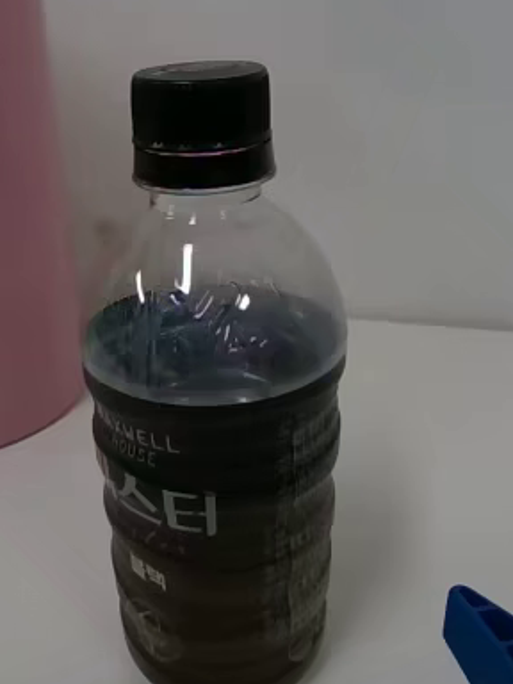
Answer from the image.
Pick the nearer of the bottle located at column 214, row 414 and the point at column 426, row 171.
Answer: bottle located at column 214, row 414
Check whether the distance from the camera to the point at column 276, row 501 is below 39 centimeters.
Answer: Yes.
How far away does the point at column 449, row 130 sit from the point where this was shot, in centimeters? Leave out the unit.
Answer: 41.8
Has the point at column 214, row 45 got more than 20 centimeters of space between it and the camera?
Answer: Yes.
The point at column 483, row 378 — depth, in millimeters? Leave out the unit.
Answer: 402
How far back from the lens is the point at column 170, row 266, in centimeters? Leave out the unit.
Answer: 16.1
